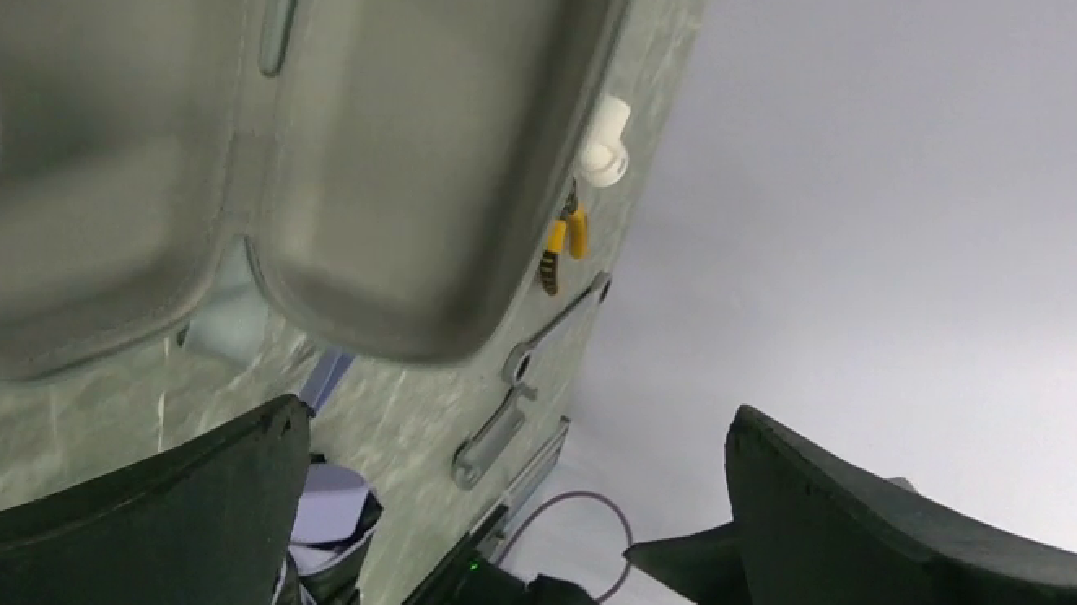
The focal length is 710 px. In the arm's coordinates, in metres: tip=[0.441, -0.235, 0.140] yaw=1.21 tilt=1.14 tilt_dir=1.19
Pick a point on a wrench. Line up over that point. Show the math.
Wrench: pixel (521, 355)
Spot straight below the gripper: (102, 239)
Offset right in the picture ~ 0.225 m
Offset up in the picture ~ -0.329 m
Picture right, in the arm's axes = (cos(yaw), sin(yaw)) = (cos(1.21), sin(1.21)) = (0.353, 0.936)
Picture up, in the arm's axes = (-sin(yaw), cos(yaw)) = (-0.936, 0.353)
Move = offset right * picture right + offset up * picture up = 0.225 * (0.353, 0.936) + (-0.329) * (-0.936, 0.353) = (0.387, 0.094) m
New position = tip + move = (0.441, -0.235) + (0.387, 0.094) = (0.828, -0.141) m
Distance to move = sqrt(0.387**2 + 0.094**2) = 0.398 m
Lined up to begin with (within 0.02 m)? 0.398 >= 0.02, so no
